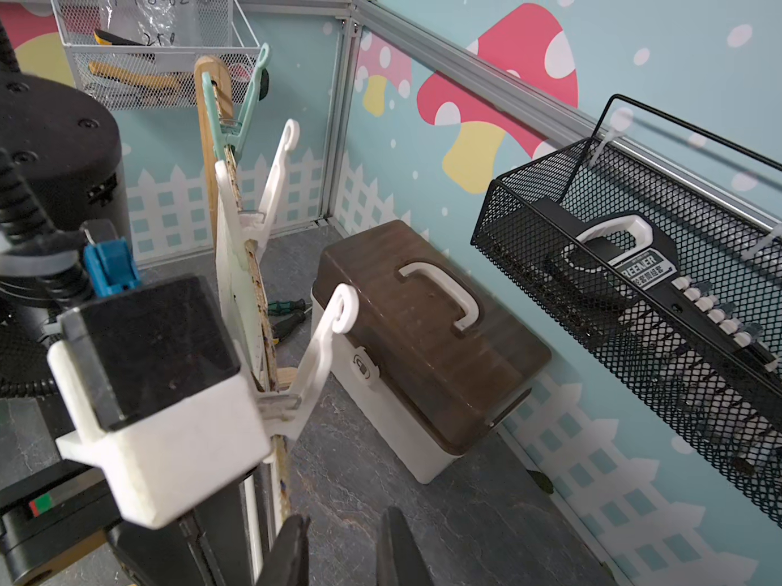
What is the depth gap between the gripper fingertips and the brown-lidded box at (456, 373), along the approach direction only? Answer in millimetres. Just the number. 324
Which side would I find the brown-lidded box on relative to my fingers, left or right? right
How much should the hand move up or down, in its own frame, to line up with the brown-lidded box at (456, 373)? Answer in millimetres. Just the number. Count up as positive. -160
